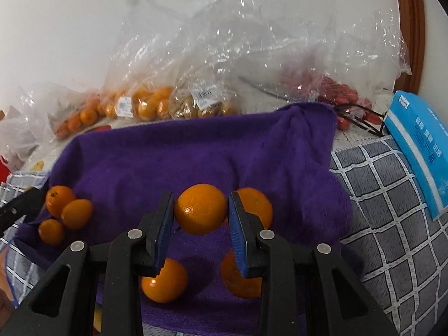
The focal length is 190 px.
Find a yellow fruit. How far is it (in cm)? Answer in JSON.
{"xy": [201, 206], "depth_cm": 10.4}
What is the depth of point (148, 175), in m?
0.224
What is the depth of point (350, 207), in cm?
9.8
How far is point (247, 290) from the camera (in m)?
0.092
